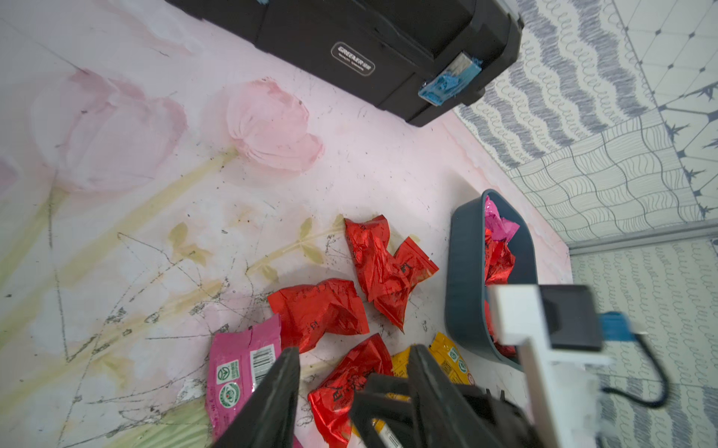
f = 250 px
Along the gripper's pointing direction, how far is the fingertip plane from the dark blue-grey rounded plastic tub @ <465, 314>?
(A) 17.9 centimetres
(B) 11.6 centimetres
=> A
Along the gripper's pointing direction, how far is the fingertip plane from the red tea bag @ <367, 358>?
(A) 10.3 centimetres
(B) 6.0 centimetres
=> A
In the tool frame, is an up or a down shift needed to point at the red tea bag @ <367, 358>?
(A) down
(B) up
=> A
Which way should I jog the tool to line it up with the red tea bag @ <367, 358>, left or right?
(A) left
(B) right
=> B
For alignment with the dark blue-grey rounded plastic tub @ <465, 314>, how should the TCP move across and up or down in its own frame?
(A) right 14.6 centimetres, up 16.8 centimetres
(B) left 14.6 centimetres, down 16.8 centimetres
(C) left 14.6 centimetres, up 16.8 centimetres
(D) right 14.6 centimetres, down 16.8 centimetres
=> D
